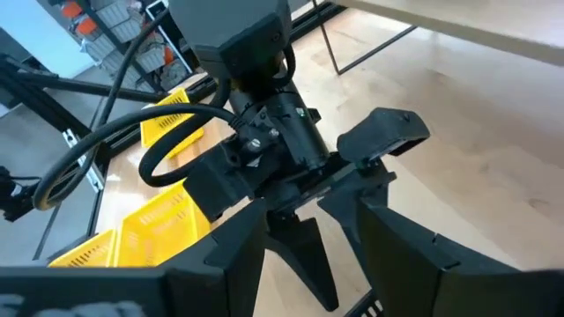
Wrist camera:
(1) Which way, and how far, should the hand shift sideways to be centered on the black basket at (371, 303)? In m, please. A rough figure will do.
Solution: 0.06 m to the right
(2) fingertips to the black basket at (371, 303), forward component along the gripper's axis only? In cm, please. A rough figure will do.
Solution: Around 8 cm
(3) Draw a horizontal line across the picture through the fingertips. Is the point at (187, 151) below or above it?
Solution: Above
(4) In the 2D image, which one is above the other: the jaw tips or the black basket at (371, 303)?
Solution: The jaw tips
